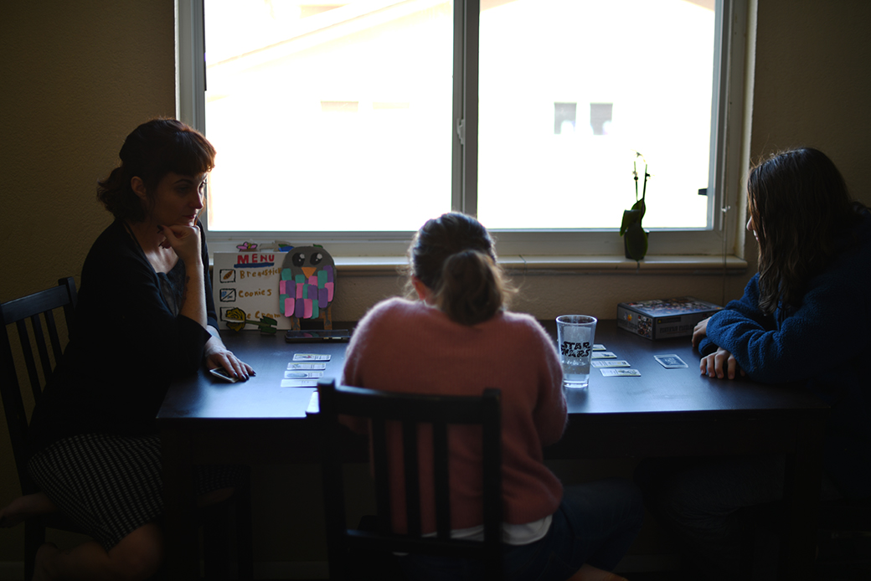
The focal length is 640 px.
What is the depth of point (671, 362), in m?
1.589
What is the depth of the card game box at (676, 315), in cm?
185.4
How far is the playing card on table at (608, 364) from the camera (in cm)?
157.3
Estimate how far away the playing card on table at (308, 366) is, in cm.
154.6
